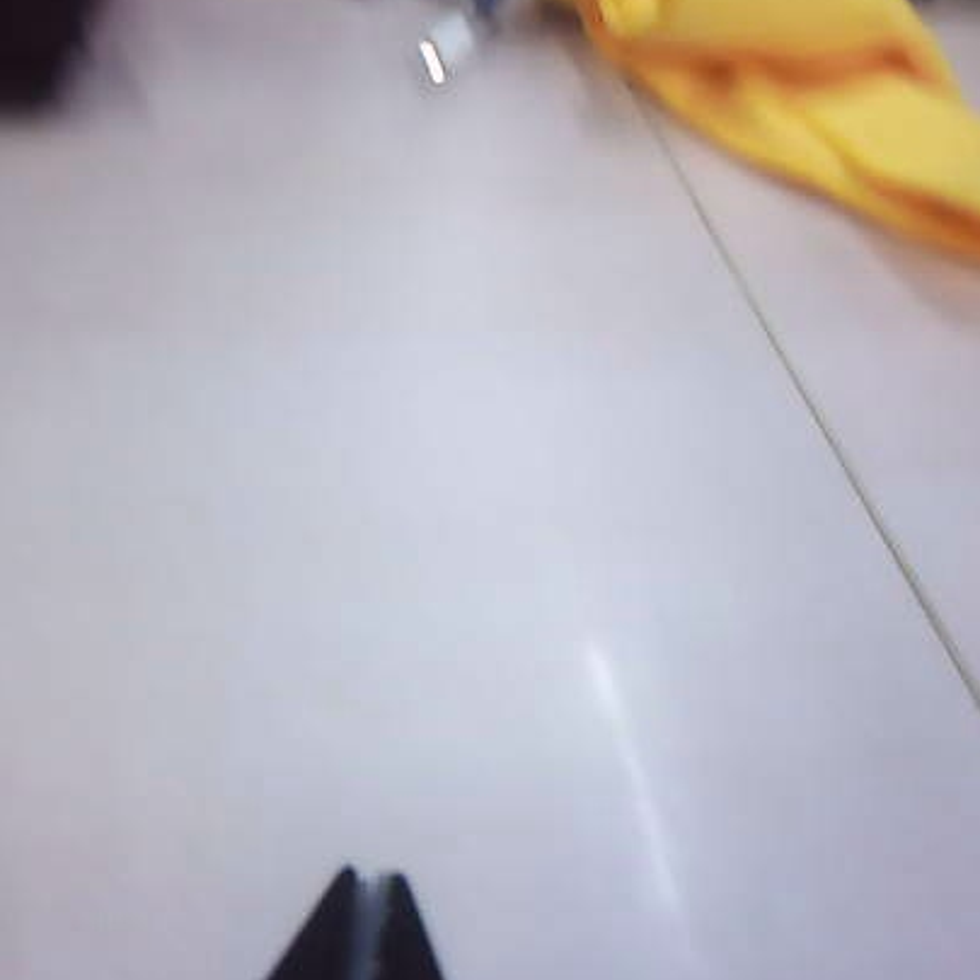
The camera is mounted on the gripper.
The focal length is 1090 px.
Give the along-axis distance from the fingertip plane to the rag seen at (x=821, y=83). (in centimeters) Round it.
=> 41 centimeters
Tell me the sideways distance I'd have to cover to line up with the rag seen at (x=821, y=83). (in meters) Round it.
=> right 0.15 meters
